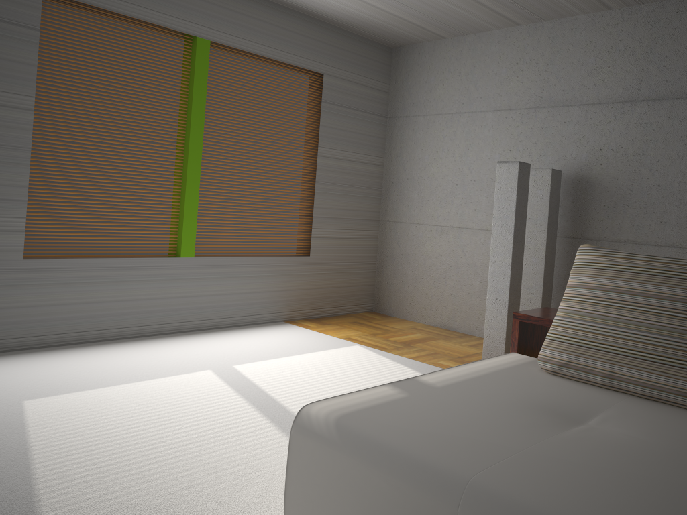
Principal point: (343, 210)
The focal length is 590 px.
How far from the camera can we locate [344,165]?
656 cm

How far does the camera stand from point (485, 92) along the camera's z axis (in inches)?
241

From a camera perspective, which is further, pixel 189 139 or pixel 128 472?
pixel 189 139

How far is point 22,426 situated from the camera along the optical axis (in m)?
2.96

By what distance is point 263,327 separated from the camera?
5698 millimetres

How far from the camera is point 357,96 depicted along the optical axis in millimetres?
6644

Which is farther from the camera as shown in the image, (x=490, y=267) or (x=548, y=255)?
(x=548, y=255)

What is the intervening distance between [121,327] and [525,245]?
11.6 feet

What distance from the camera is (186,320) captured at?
5.24 meters

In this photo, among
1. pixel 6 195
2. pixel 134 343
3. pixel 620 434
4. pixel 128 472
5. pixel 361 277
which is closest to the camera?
pixel 620 434

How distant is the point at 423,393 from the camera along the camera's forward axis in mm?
2274

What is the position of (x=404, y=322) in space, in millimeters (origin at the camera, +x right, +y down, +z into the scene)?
(669, 1235, 6531)

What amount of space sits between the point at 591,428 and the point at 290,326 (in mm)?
4056

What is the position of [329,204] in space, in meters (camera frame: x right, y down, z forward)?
(-0.16, -0.06, 6.42)

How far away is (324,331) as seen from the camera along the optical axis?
5.73 m

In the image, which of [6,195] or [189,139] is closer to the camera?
[6,195]

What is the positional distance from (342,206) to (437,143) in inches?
49.4

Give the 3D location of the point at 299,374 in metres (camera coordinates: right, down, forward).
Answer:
(-0.31, 1.17, 4.22)

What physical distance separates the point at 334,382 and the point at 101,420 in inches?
61.3

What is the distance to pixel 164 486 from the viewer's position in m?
2.46

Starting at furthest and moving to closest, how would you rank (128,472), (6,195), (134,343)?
(134,343) > (6,195) > (128,472)

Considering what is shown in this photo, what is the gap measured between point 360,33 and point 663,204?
3.51 metres

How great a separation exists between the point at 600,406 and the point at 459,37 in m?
4.85
